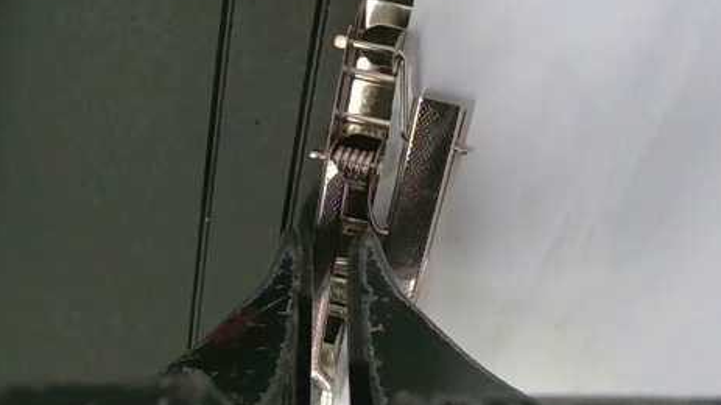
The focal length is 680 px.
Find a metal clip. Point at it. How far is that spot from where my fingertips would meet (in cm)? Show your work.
Where the fingertips would meet: pixel (337, 247), depth: about 14.9 cm
Metal clip: pixel (376, 64), depth: about 13.9 cm
Ahead = object depth - fingertip depth = 13.9 - 14.9 = -1.0 cm
Right of the fingertips: about 0.8 cm
Down from the fingertips: about -3.9 cm
Distance = sqrt(ahead^2 + right^2 + down^2) = sqrt((-1.0)^2 + 0.8^2 + (-3.9)^2) = 4.1 cm
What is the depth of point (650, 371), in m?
0.154
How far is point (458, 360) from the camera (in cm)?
8.1
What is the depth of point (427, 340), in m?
0.088
